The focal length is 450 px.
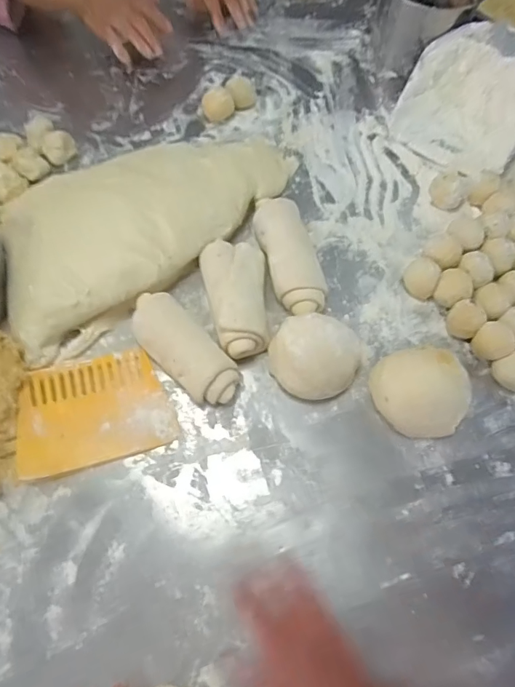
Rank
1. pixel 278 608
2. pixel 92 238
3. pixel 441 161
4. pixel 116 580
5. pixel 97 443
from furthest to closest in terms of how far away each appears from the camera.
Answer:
pixel 441 161, pixel 92 238, pixel 97 443, pixel 116 580, pixel 278 608

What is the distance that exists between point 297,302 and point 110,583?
358mm

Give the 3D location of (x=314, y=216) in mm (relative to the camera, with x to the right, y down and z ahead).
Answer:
(77, -170, 629)

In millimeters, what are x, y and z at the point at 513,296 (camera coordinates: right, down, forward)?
(304, -54, 544)

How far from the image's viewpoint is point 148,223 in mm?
551

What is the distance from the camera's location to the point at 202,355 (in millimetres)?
485

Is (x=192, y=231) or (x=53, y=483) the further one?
(x=192, y=231)

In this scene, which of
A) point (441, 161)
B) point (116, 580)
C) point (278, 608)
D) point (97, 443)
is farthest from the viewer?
point (441, 161)

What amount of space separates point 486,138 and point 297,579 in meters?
0.65

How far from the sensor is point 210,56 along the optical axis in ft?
2.52

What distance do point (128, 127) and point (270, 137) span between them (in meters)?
0.21

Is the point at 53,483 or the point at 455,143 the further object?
the point at 455,143

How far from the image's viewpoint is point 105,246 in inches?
21.20

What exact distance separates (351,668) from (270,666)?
0.07m

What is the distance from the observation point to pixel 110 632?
1.360 feet

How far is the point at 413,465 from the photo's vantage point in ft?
1.60

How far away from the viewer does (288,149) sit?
676 millimetres

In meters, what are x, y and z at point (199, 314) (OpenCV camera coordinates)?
(-0.072, -0.034, 0.568)

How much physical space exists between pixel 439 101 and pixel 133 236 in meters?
0.49

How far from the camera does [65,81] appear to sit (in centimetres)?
75.0

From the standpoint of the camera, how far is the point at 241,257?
0.55 m

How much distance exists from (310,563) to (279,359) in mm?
216

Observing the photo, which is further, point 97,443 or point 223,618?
point 97,443
